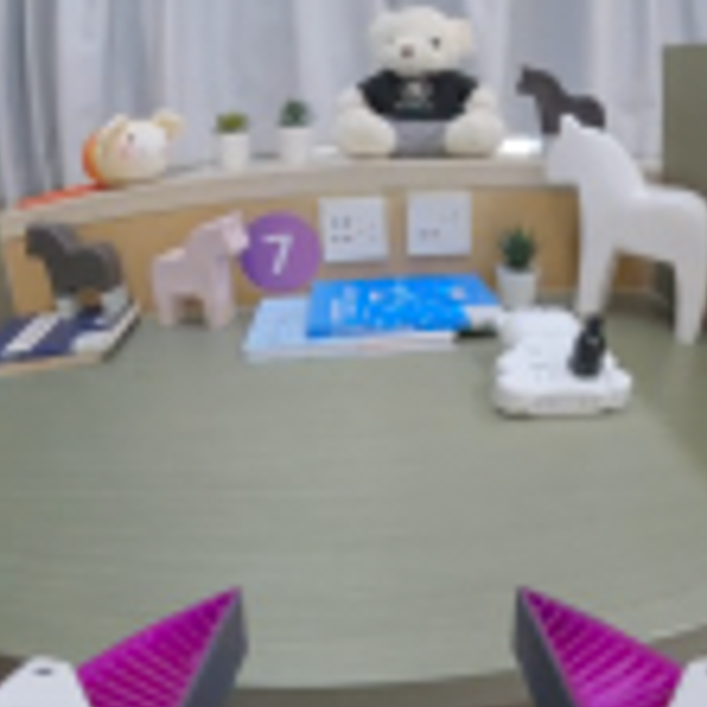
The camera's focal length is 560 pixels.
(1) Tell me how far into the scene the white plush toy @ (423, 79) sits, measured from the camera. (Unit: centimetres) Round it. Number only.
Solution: 74
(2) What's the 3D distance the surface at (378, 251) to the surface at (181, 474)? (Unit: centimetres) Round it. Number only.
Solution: 44
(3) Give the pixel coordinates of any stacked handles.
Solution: can't see any stacked handles
